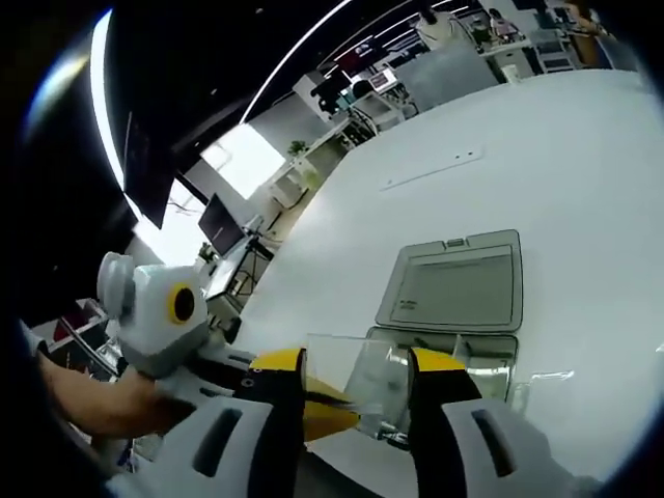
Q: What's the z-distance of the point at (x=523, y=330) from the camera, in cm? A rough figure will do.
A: Approximately 16 centimetres.
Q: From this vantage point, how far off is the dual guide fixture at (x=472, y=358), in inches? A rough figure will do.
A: Approximately 7 inches.
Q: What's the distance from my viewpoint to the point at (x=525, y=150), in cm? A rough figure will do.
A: Approximately 29 centimetres.
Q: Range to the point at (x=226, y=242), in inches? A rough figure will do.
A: Approximately 35 inches.
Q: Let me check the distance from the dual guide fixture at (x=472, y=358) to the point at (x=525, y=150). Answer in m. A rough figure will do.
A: Approximately 0.39 metres.
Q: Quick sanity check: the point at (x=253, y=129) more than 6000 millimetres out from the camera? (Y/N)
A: N.
